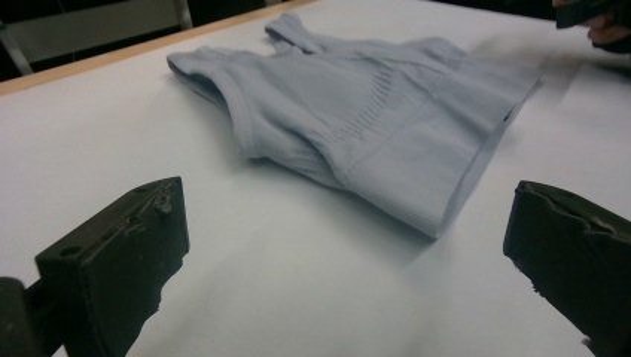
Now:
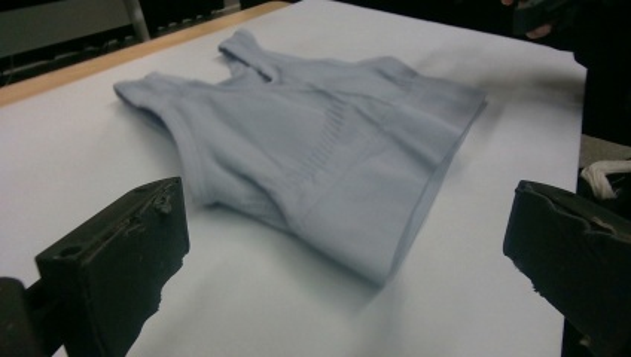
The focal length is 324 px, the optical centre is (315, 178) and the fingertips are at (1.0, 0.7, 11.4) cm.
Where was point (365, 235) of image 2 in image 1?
[415, 190]
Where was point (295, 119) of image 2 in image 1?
[342, 83]
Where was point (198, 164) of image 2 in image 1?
[247, 118]
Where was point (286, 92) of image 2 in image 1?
[333, 60]
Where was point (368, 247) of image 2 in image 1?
[418, 200]
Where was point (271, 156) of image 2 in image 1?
[318, 115]
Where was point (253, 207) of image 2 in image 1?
[299, 160]
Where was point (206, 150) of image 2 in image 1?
[254, 106]
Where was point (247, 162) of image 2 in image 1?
[295, 118]
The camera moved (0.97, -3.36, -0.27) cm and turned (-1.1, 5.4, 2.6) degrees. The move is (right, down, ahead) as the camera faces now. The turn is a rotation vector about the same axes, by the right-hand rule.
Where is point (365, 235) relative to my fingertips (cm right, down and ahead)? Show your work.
Same point in image 1: (415, 190)
Lens distortion: small
Without the rotation = (415, 190) rotated by (1.1, -5.4, -2.6) degrees = (383, 180)
Disparity in y = 180 - 235 = -55 px
Pixels from centre = 180 - 178 = 2 px
Depth = (focal length × move down - pixels from centre × move ahead) / disparity = (324 × (-3.36) - 2 × (-0.27)) / (-55) = (-1088.64 - (-0.54)) / (-55) = -1088.1 / (-55) = 19.8 cm
Right of the camera = (x - centre x) × depth / focal length = (365 - 315) × 19.8 / 324 = 3.1 cm
Down from the camera = (y - centre y) × depth / focal length = (235 - 178) × 19.8 / 324 = 3.5 cm
Offset = (right, down, depth) - fingertips = (3.1, 3.5, 19.8) - (1.0, 0.7, 11.4) = (2.1, 2.8, 8.4) cm
Between the fingers? no
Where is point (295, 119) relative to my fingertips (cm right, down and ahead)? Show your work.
Same point in image 1: (342, 83)
Lens distortion: small
Without the rotation = (342, 83) rotated by (1.1, -5.4, -2.6) degrees = (307, 76)
Disparity in y = 76 - 119 = -43 px
Pixels from centre = 76 - 178 = -102 px
Depth = (focal length × move down - pixels from centre × move ahead) / disparity = (324 × (-3.36) - (-102) × (-0.27)) / (-43) = (-1088.64 - 27.54) / (-43) = -1116.18 / (-43) = 26.0 cm
Right of the camera = (x - centre x) × depth / focal length = (295 - 315) × 26.0 / 324 = -1.6 cm
Down from the camera = (y - centre y) × depth / focal length = (119 - 178) × 26.0 / 324 = -4.7 cm
Offset = (right, down, depth) - fingertips = (-1.6, -4.7, 26.0) - (1.0, 0.7, 11.4) = (-2.6, -5.4, 14.6) cm
Between the fingers? no
